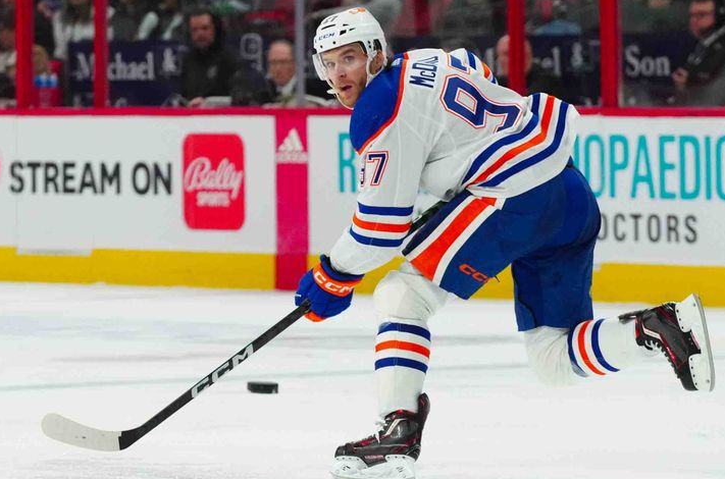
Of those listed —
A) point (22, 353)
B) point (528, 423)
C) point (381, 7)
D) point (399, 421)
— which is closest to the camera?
point (399, 421)

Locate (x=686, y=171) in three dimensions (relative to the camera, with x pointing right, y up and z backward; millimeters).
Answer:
(1333, 279, -14933)

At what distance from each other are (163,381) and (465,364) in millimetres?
1145

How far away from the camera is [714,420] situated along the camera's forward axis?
9680 millimetres

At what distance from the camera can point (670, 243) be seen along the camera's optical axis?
15010mm

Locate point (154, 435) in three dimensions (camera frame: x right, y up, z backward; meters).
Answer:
(-0.54, -0.51, -9.38)

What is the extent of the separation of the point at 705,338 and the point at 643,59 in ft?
23.9

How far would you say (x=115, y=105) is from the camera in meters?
17.7

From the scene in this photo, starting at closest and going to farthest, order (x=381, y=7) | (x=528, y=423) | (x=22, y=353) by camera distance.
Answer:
(x=528, y=423)
(x=22, y=353)
(x=381, y=7)

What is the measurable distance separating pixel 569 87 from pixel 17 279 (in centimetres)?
336

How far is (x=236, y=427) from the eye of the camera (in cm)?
965

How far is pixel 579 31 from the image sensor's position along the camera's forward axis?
50.9 feet

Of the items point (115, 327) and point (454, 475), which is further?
point (115, 327)

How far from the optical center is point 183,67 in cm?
1728

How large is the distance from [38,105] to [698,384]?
10.1m

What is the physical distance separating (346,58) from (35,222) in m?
9.90

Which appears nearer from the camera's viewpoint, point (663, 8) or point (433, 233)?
point (433, 233)

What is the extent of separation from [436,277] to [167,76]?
30.9ft

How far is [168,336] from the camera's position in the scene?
1360cm

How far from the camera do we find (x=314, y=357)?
12.4 meters

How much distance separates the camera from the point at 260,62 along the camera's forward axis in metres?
16.9

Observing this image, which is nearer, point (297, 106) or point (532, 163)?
point (532, 163)

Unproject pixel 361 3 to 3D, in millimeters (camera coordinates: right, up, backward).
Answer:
(-5, 1057, -16254)
